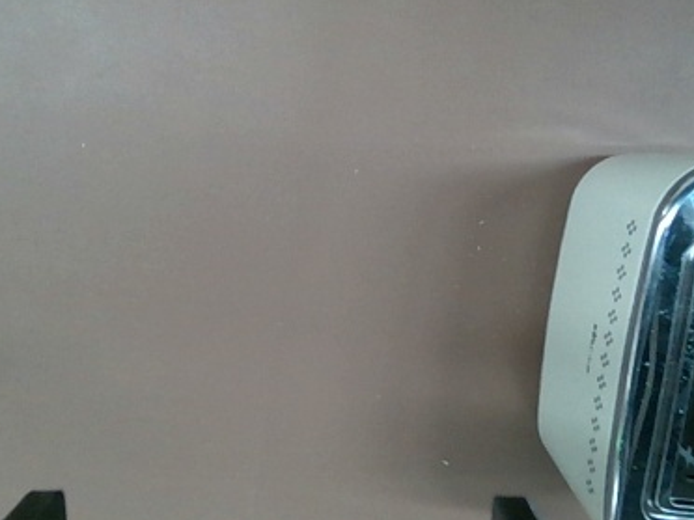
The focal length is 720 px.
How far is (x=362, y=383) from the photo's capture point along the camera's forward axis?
0.58 metres

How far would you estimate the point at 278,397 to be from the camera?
0.58 metres

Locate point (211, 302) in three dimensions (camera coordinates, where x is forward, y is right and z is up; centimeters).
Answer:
(57.2, -10.8, -3.4)

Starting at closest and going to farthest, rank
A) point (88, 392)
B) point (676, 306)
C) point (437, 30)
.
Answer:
1. point (676, 306)
2. point (437, 30)
3. point (88, 392)

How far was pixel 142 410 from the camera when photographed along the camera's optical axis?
1.923ft

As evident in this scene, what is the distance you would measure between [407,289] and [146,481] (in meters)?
0.27

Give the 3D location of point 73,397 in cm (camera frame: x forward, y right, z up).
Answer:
(58.5, -22.3, -11.3)

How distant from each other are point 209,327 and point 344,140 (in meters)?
0.18

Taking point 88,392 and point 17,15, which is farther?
point 88,392

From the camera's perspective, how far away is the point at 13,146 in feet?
1.82

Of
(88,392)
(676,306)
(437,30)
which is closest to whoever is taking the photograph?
(676,306)

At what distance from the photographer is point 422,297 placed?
57.0cm

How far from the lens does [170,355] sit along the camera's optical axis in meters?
0.58

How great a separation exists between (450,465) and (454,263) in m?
0.17

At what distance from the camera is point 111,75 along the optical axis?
547 millimetres

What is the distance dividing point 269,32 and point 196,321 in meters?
0.23

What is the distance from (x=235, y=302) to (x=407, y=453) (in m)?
0.18

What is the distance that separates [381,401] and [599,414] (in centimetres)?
19.8

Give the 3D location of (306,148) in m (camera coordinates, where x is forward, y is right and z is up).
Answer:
(0.554, -0.031, 0.086)

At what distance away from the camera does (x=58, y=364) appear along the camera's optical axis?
0.58m

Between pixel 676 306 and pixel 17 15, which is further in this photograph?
pixel 17 15

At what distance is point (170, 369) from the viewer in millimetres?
581

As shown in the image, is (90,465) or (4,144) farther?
(90,465)
